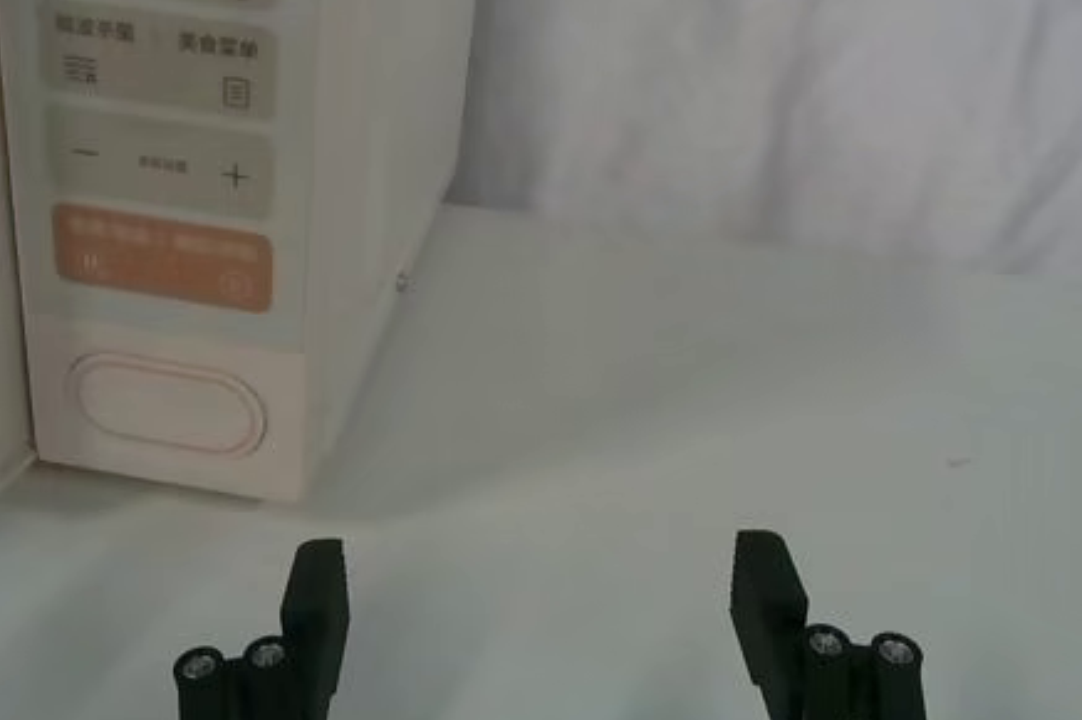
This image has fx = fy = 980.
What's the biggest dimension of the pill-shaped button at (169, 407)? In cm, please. 5.3 centimeters, roughly.
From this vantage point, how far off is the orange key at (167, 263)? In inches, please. Somewhere near 9.9 inches.
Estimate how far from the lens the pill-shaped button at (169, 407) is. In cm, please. Approximately 27.0 centimeters.
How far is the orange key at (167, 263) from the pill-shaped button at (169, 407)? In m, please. Just about 0.045 meters.
